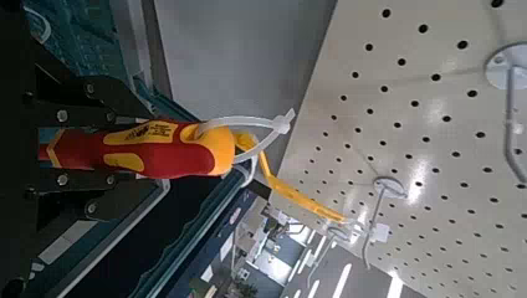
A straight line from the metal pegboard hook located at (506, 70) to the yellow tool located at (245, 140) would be 0.214 meters long.
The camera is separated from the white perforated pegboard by 0.234 meters.
